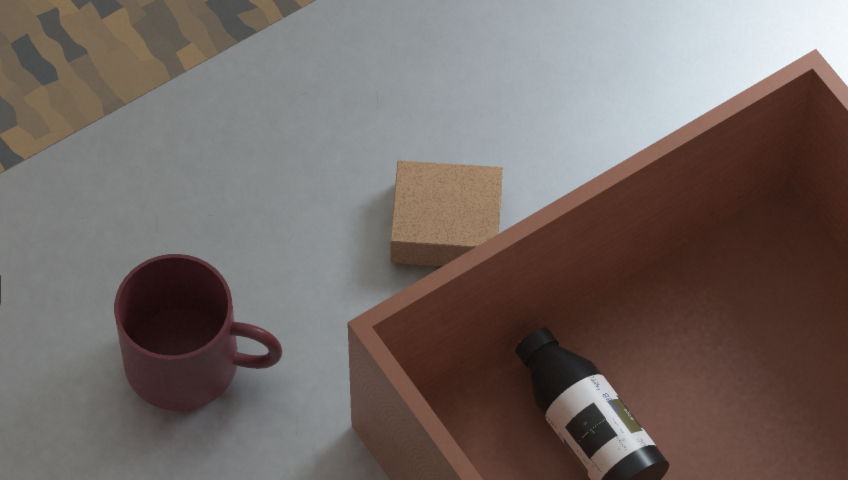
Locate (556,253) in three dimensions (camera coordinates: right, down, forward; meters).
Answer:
(0.094, 0.010, 2.298)

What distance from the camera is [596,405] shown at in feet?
7.57

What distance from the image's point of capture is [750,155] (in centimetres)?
236.8

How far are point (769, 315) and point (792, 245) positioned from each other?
62 millimetres

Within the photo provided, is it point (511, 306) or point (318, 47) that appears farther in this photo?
point (318, 47)

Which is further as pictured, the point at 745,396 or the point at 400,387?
the point at 745,396

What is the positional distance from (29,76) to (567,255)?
4.532 feet

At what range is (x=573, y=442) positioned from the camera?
2.31 metres

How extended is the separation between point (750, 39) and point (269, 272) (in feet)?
1.39

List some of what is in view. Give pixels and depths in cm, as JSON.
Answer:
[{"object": "mug", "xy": [182, 333], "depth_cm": 239.0}]

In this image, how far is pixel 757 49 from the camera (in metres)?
2.51

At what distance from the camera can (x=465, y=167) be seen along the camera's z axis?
242.2 cm

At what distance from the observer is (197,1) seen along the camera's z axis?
3617 mm

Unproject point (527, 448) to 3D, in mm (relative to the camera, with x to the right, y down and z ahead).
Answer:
(75, 152, 2348)

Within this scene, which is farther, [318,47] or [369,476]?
[318,47]

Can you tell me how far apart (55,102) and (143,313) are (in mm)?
1208

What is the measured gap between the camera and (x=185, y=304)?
2393 mm

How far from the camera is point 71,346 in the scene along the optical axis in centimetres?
238.9
